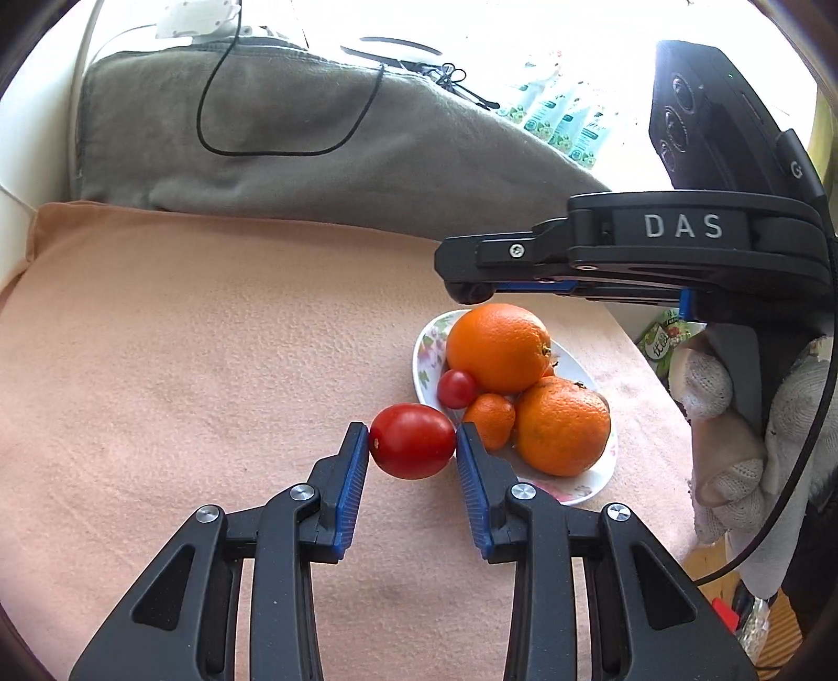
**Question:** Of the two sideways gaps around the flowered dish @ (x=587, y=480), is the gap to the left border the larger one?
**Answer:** yes

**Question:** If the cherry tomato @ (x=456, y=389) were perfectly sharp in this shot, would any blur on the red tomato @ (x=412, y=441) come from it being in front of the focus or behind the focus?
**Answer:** in front of the focus

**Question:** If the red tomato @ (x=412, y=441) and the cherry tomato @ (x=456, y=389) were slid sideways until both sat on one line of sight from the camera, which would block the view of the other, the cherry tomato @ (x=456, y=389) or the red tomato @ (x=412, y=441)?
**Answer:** the red tomato

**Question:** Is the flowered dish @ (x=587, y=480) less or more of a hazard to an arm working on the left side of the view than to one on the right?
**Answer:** less

